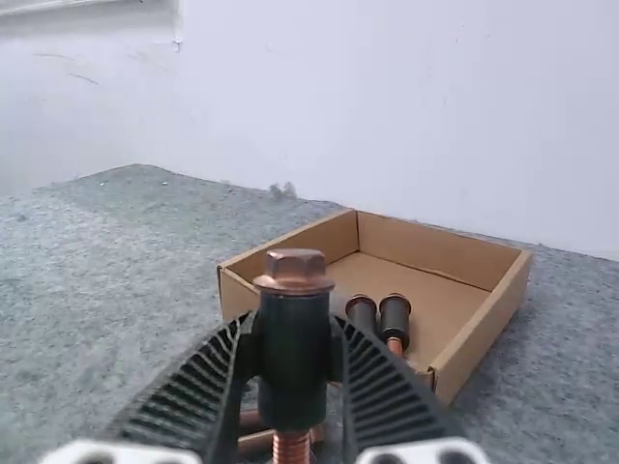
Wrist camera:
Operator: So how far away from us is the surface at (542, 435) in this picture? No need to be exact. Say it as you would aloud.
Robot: Two hundred one millimetres
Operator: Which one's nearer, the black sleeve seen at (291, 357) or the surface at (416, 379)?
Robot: The surface at (416, 379)
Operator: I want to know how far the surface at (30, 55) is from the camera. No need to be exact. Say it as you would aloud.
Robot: Seven hundred twenty-six millimetres
